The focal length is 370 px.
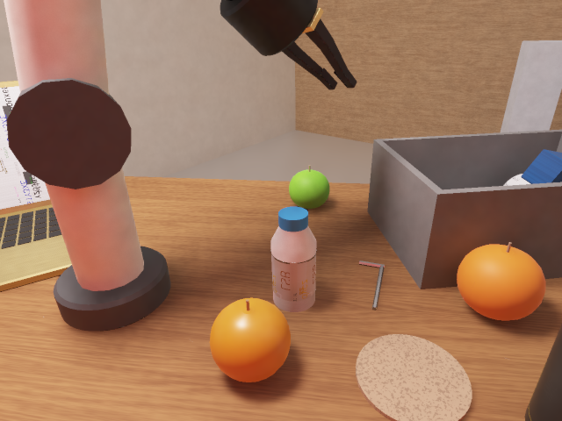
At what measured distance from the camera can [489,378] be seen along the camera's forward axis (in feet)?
1.052

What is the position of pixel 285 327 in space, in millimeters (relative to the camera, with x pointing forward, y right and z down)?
(315, 4, 99)

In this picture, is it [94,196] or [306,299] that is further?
[306,299]

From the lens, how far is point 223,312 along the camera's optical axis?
12.49 inches

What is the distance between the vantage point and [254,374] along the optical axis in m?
0.296

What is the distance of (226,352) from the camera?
0.295 meters

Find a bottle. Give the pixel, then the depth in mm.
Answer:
[293, 261], 371 mm

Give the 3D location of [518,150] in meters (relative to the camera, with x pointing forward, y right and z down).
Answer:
(0.573, 0.364, -0.092)

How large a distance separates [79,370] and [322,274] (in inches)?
10.69

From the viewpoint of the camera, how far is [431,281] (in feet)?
1.392

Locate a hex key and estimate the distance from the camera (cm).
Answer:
(378, 281), 43.7 cm

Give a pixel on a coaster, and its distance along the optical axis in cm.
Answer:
[413, 380], 31.6 cm

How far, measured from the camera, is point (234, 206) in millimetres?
636

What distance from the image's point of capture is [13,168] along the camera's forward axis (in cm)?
60.2

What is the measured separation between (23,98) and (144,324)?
0.236m

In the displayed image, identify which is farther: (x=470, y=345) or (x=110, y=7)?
(x=110, y=7)

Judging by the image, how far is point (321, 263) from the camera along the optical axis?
0.479m

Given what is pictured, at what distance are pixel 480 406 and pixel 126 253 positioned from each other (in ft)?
1.144

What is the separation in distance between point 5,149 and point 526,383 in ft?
2.441

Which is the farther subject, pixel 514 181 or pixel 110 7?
pixel 110 7
